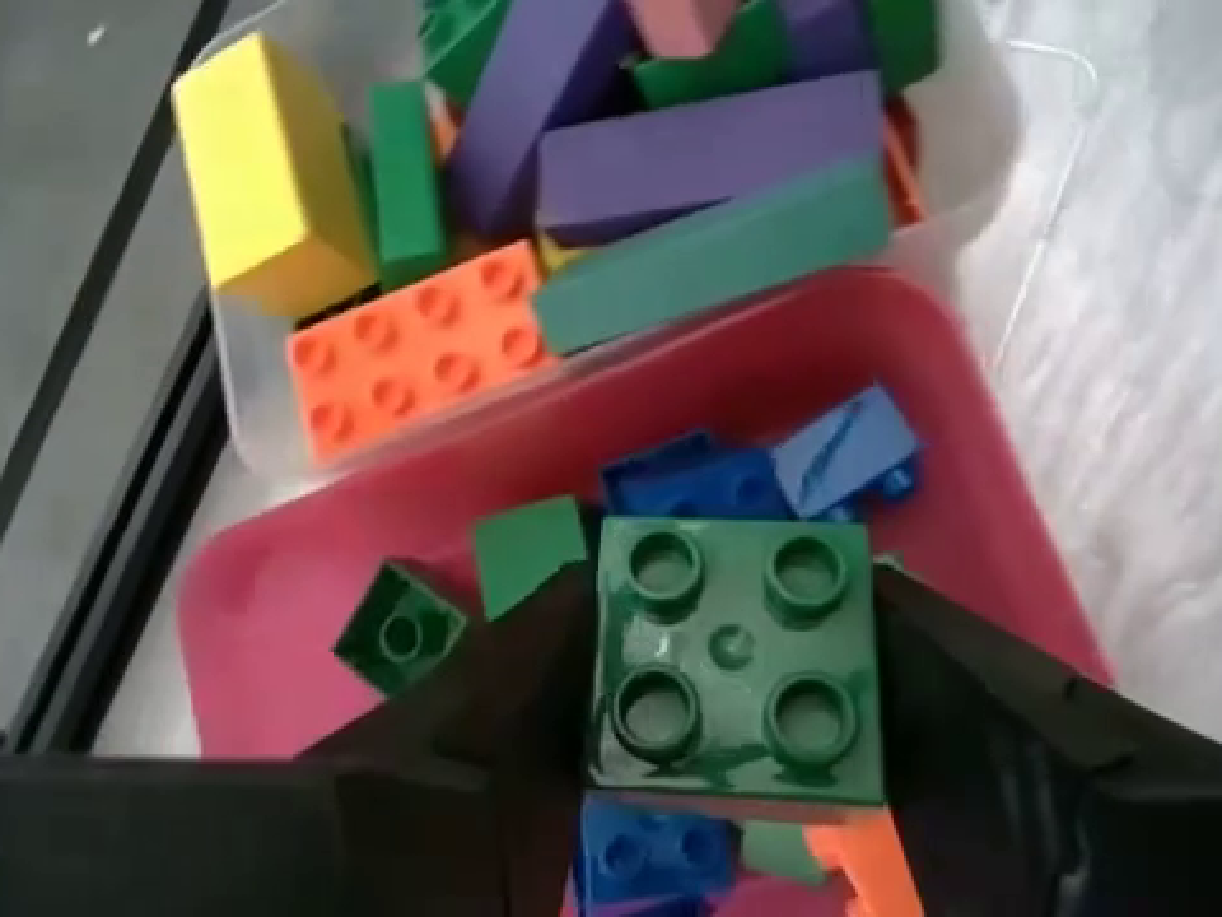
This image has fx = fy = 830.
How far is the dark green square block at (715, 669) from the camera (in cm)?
9.3
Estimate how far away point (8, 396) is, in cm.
157.1
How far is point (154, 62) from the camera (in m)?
1.571
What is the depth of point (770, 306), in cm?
16.3
